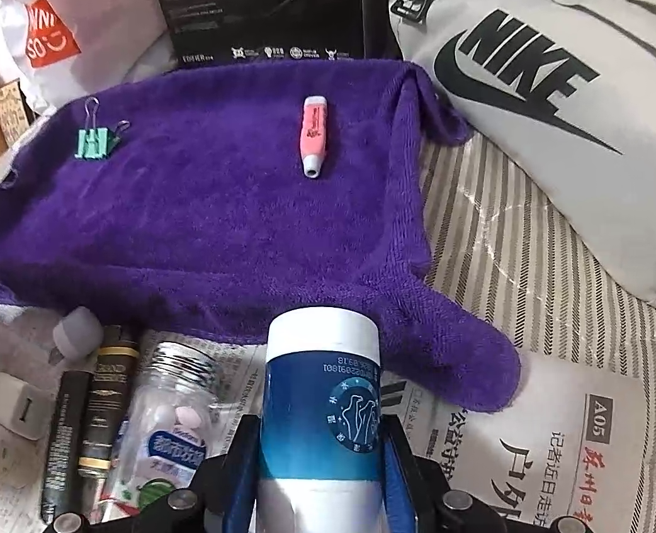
distance from the spot at (x=610, y=108) to the spot at (x=294, y=137) (centimeters) ... 19.7
farthest of the spot at (x=130, y=246) and the spot at (x=294, y=137) ... spot at (x=294, y=137)
the spot at (x=610, y=108) depth value (centimeters) ... 13.8
straight-line distance the spot at (x=130, y=246) to the spot at (x=316, y=22) (centimeters) ... 25.0
